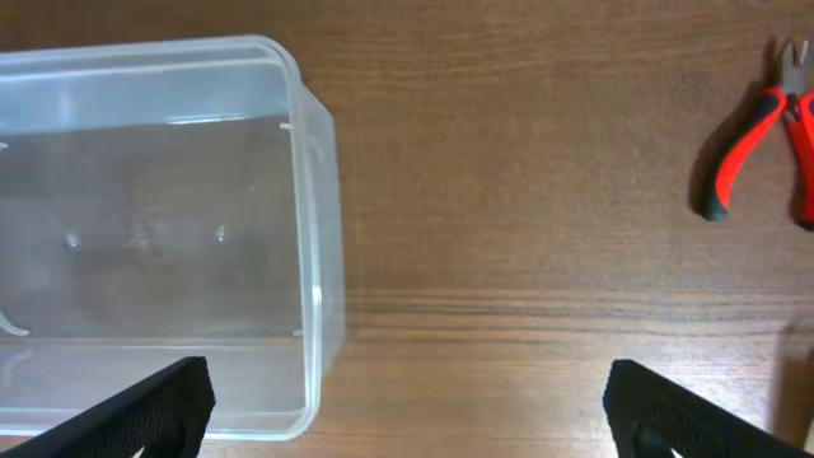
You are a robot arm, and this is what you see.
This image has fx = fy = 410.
What's the sideways direction that gets the gripper in line with the container @ x=171, y=230?
=> left
To get the container @ x=171, y=230 to the pliers @ x=786, y=101, which way does it have to go in the frame: down or up?
=> up
With respect to the pliers @ x=786, y=101, is the container @ x=171, y=230 on the right or the left as seen in the photo?
=> left
